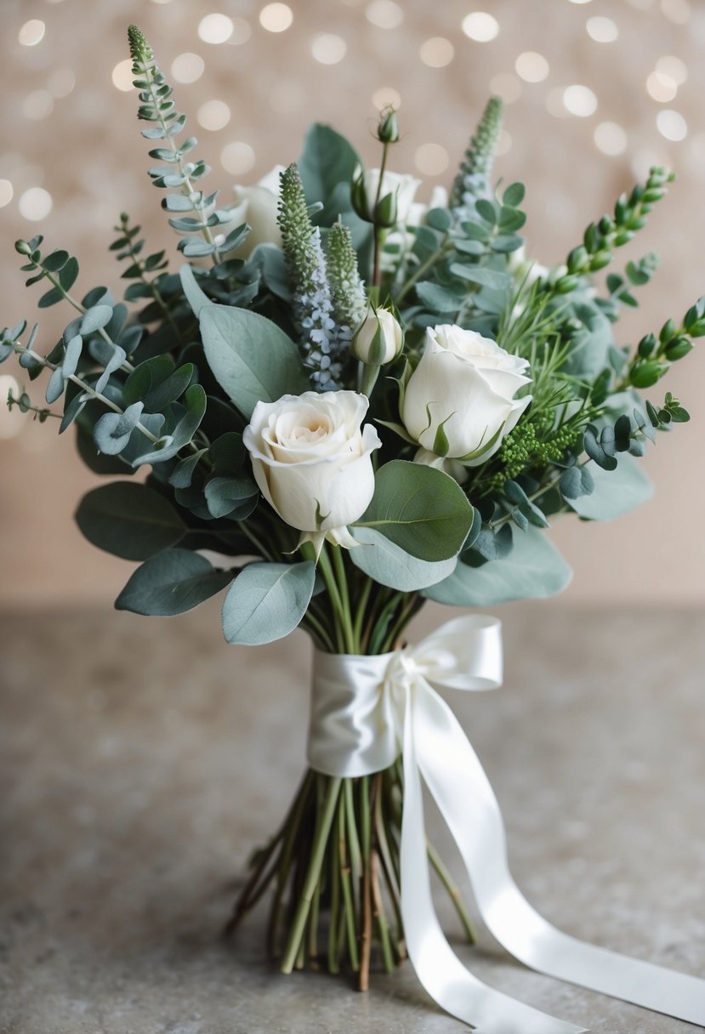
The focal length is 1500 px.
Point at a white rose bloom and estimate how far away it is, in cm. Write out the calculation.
Position in the image: (313, 461)
Edges: (298, 395), (336, 544)
Size in pixels = √((336 − 298)² + (544 − 395)²) = 154 px
True size ≈ 6.2 cm
Depth = focal length × true size / size in pixels = 1500 × 6.2 / 154 = 60.4 cm
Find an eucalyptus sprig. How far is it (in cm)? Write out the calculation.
Position in the image: (177, 161)
Edges: (129, 27), (216, 263)
Size in pixels = √((216 − 129)² + (263 − 27)²) = 252 px
True size ≈ 10.6 cm
Depth = focal length × true size / size in pixels = 1500 × 10.6 / 252 = 63.1 cm
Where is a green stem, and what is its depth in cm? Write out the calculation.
Position in the image: (312, 874)
Edges: (286, 971), (337, 776)
Size in pixels = √((337 − 286)² + (971 − 776)²) = 202 px
True size ≈ 9.7 cm
Depth = focal length × true size / size in pixels = 1500 × 9.7 / 202 = 72.0 cm
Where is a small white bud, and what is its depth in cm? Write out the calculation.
Position in the image: (378, 338)
Edges: (369, 365), (387, 309)
Size in pixels = √((387 − 369)² + (365 − 309)²) = 59 px
True size ≈ 2.4 cm
Depth = focal length × true size / size in pixels = 1500 × 2.4 / 59 = 61.0 cm
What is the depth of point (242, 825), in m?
0.898
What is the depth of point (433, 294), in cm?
67.5
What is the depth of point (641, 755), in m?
0.968
